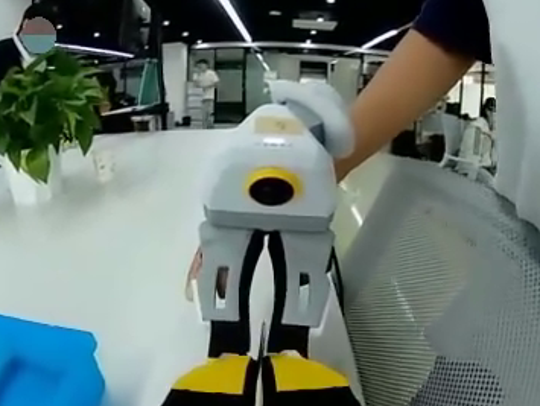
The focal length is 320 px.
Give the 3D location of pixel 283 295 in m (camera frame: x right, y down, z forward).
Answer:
(0.008, 0.053, 0.179)

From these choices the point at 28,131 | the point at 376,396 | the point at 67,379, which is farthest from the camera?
the point at 28,131

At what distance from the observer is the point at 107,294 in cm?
31.9

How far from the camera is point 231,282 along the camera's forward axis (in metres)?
0.178

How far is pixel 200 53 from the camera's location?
556.9cm

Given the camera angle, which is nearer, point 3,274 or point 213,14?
point 3,274

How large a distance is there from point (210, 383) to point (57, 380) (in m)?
0.208

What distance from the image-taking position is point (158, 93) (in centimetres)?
177.4

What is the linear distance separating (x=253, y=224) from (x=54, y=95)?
575 mm

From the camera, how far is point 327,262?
0.618 ft

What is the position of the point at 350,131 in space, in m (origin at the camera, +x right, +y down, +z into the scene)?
(0.046, -0.040, 0.175)

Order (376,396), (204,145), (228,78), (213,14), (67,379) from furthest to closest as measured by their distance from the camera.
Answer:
(228,78) > (213,14) > (204,145) > (376,396) > (67,379)

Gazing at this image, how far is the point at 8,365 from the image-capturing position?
184mm

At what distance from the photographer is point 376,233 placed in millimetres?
352

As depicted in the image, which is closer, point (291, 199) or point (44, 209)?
point (291, 199)

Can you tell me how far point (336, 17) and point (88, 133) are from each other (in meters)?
5.527

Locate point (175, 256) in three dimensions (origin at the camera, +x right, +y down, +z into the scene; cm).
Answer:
(-12.6, 7.1, 41.2)

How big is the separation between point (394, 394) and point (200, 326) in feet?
0.624

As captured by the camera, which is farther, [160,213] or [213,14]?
[213,14]

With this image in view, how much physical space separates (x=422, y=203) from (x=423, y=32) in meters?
0.188

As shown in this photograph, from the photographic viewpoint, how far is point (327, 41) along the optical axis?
5724mm

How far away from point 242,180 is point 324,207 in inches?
1.92

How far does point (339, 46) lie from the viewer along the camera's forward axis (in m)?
5.786
